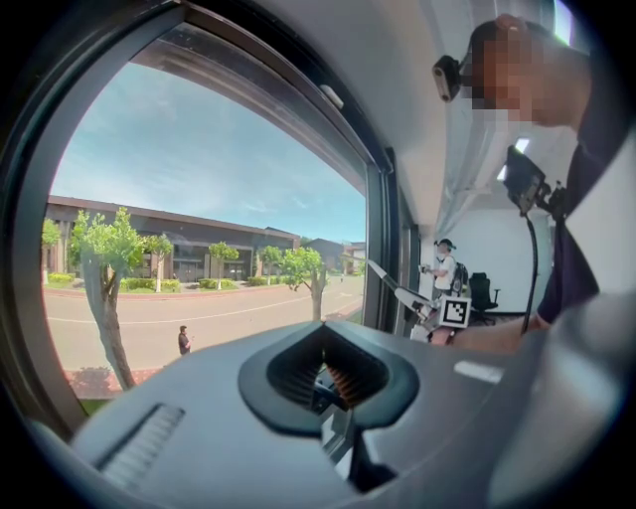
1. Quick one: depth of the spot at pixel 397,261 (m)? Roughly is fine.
0.55 m
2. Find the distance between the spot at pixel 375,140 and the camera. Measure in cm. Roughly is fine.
39 cm
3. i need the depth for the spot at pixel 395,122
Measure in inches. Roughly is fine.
16 in
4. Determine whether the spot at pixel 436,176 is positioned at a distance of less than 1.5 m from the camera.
yes
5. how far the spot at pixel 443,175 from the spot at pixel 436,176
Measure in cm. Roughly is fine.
4 cm
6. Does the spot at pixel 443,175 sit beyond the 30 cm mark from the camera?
yes
